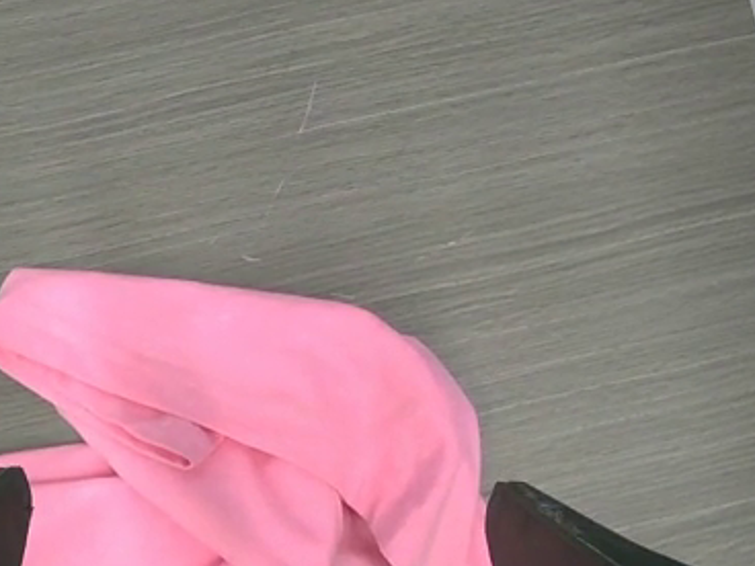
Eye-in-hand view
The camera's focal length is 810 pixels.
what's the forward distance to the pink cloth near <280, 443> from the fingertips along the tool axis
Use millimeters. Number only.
131
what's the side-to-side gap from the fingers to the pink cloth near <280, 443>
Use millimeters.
8 to the right
